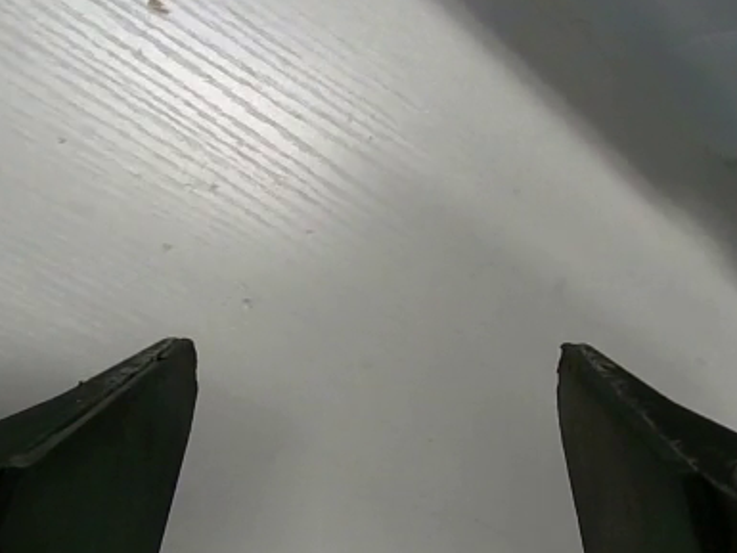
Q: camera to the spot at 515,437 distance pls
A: Around 328 millimetres
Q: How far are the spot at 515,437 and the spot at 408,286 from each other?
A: Around 88 millimetres
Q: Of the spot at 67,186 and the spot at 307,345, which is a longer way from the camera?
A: The spot at 307,345
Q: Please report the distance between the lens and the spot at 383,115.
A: Around 287 millimetres
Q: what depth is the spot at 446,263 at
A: Around 305 millimetres
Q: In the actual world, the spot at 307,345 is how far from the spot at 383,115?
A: Around 92 millimetres
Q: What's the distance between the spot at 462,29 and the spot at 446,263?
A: Around 94 millimetres
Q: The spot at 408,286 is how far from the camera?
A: Around 299 millimetres
